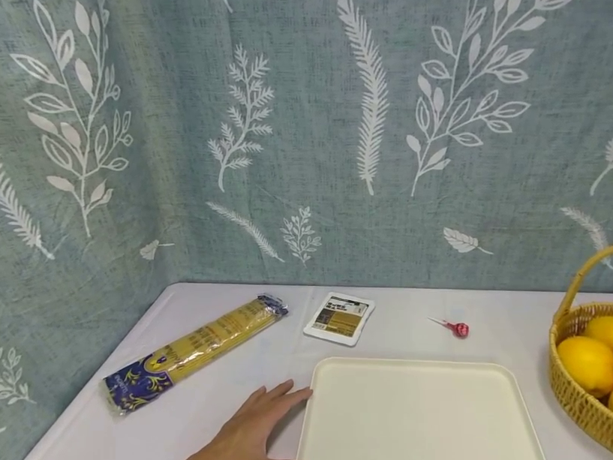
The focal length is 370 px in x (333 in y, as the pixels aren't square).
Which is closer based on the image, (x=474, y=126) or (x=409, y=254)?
(x=474, y=126)

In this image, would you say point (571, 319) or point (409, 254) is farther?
point (409, 254)

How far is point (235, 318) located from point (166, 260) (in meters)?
0.21

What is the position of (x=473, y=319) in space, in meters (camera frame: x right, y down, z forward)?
(0.304, 0.182, 0.650)

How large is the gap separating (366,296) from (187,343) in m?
0.33

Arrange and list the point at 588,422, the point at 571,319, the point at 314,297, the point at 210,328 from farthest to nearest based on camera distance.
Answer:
the point at 314,297, the point at 210,328, the point at 571,319, the point at 588,422

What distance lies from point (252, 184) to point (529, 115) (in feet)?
1.49

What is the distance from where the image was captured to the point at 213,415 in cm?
54.3

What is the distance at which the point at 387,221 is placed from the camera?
0.65 m

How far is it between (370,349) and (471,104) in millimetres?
454

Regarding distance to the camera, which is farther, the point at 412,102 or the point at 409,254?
the point at 409,254

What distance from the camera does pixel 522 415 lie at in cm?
47.0

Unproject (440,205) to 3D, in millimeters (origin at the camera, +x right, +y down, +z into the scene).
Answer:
(233, -46, 621)

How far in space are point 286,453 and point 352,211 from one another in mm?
402

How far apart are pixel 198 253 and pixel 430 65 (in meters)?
0.57

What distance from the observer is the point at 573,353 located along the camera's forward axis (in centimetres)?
48.0

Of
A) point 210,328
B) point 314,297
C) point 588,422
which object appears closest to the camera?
point 588,422

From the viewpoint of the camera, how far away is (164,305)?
761mm

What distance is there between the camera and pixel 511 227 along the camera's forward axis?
0.62 meters

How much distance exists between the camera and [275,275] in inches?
30.39

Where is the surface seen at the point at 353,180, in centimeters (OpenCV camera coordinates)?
(7.9, -9.3, 61.4)

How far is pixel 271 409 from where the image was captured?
1.619 ft

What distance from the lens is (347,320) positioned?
0.66 meters
